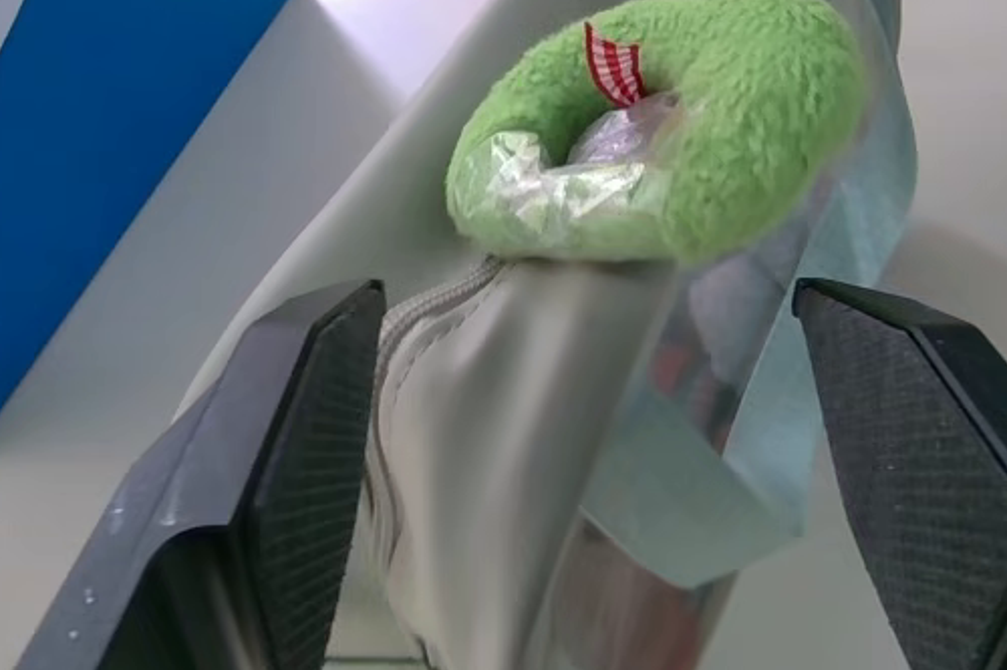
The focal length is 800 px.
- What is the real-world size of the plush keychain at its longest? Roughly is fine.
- 7 cm
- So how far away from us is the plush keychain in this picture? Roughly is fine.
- 10 cm
